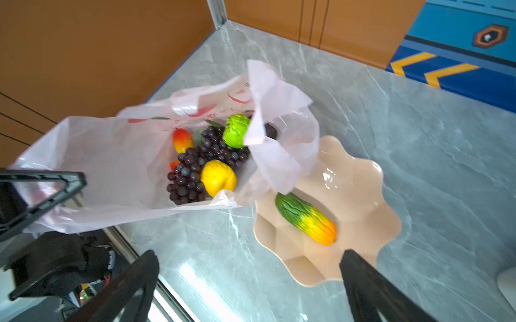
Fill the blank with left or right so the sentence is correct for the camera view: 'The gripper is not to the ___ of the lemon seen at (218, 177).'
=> left
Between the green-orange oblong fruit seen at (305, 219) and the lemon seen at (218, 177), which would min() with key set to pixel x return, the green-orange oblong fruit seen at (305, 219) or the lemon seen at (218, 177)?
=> the lemon
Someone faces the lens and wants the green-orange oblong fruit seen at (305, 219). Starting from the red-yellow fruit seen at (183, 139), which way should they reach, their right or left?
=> left
